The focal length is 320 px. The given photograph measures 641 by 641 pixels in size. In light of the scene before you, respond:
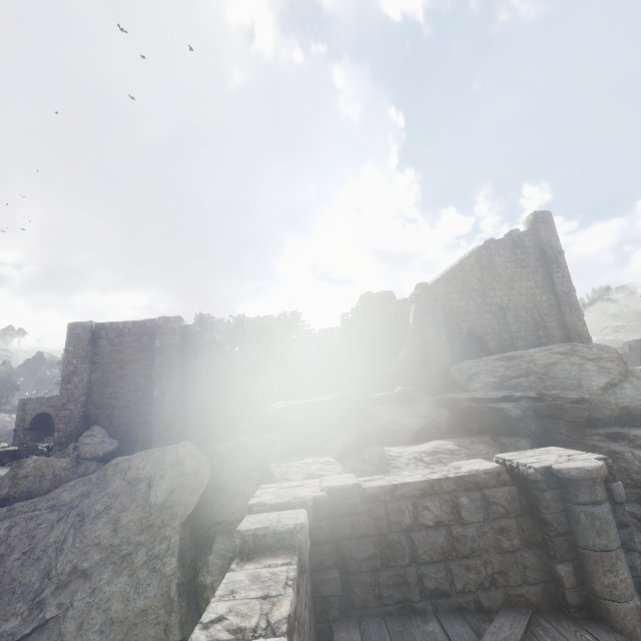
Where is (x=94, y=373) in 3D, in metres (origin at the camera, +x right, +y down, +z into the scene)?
(-12.10, 2.82, 17.17)

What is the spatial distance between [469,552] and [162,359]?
646 inches

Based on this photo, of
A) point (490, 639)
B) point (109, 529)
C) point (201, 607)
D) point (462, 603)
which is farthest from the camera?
point (109, 529)

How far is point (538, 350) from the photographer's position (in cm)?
1578

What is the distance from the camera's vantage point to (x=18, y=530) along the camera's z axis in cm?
1134

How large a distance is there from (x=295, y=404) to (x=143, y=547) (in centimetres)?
698

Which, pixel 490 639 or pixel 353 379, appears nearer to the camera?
pixel 490 639

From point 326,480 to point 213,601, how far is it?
3580 mm

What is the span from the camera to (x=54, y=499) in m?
12.1

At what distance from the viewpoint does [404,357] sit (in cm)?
1892

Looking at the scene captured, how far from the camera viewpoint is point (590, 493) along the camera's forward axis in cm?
489

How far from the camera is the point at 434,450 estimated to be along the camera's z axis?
10.9 m

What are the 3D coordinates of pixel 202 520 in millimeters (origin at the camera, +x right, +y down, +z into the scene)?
(-4039, 6858, 11000)

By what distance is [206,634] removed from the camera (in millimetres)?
2078

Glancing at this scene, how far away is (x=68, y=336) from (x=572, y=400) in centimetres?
2354

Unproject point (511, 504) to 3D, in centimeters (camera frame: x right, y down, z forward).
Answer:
(315, 304, 529)

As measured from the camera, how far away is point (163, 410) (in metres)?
16.7

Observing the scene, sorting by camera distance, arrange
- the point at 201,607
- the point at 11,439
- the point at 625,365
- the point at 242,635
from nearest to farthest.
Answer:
1. the point at 242,635
2. the point at 201,607
3. the point at 625,365
4. the point at 11,439

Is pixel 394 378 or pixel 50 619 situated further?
pixel 394 378

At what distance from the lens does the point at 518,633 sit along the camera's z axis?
4316mm

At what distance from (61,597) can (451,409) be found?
1559 centimetres

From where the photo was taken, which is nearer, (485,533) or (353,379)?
(485,533)

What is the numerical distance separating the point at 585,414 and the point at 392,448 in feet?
22.5
